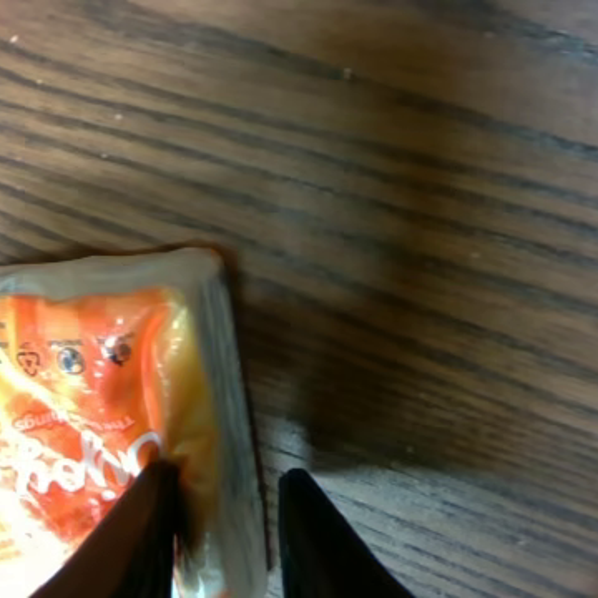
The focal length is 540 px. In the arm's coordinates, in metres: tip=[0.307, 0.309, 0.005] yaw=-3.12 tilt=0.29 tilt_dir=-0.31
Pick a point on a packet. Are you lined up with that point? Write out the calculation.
Packet: pixel (73, 351)
Going straight down, the gripper lands at: (231, 494)
Offset right in the picture ≈ -0.025 m
Offset up in the picture ≈ 0.028 m
Picture right, in the arm's axes = (cos(yaw), sin(yaw)) = (cos(-3.12), sin(-3.12)) = (-1.000, -0.022)
Picture up, in the arm's axes = (-sin(yaw), cos(yaw)) = (0.022, -1.000)
Move = offset right × picture right + offset up × picture up = -0.025 × (-1.000, -0.022) + 0.028 × (0.022, -1.000) = (0.026, -0.027) m
Goal = tip + move = (0.307, 0.309) + (0.026, -0.027) = (0.333, 0.282) m
Distance to move = √(0.026² + (-0.027)²) = 0.037 m
Lined up (within 0.02 m)? 0.037 ≥ 0.02, so no
